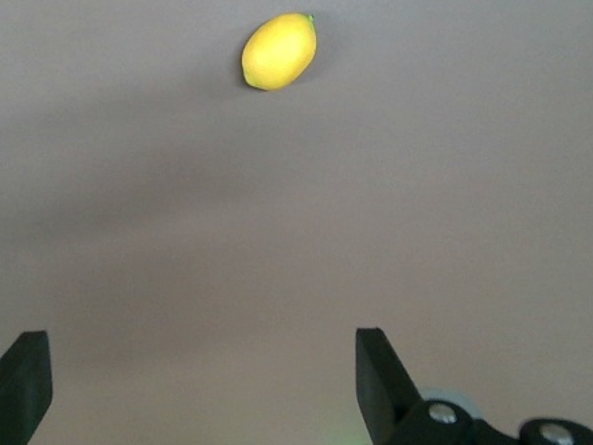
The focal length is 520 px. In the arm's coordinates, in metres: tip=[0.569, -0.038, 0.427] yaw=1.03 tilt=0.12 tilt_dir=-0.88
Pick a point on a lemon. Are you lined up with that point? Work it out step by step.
Lemon: pixel (279, 54)
Where the gripper would land: (240, 112)
Error right in the picture: about 0.040 m
Error up in the picture: about 0.066 m
Picture right, in the arm's axes = (cos(yaw), sin(yaw)) = (cos(1.03), sin(1.03)) = (0.515, 0.857)
Picture up, in the arm's axes = (-sin(yaw), cos(yaw)) = (-0.857, 0.515)
Move = error right * picture right + error up * picture up = 0.040 * (0.515, 0.857) + 0.066 * (-0.857, 0.515) = (-0.036, 0.068) m
Goal = tip + move = (0.569, -0.038) + (-0.036, 0.068) = (0.533, 0.030) m
Length of the move = sqrt((-0.036)^2 + 0.068^2) = 0.077 m
Lined up (within 0.02 m)? 0.077 >= 0.02, so no
